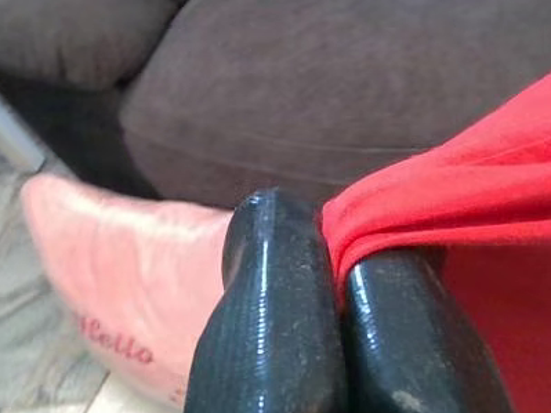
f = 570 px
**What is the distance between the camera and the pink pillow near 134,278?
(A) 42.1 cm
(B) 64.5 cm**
B

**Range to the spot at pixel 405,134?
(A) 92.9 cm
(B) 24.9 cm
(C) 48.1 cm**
C

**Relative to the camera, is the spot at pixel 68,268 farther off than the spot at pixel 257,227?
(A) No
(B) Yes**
B

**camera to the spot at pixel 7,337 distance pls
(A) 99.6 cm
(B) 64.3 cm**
A

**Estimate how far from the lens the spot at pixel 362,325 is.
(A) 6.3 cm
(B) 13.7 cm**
A

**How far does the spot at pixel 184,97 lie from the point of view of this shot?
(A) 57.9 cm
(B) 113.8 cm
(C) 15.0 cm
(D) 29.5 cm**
A

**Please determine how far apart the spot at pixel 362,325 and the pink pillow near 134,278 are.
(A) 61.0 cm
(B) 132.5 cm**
A

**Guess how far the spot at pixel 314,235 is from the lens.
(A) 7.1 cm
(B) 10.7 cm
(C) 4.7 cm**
A

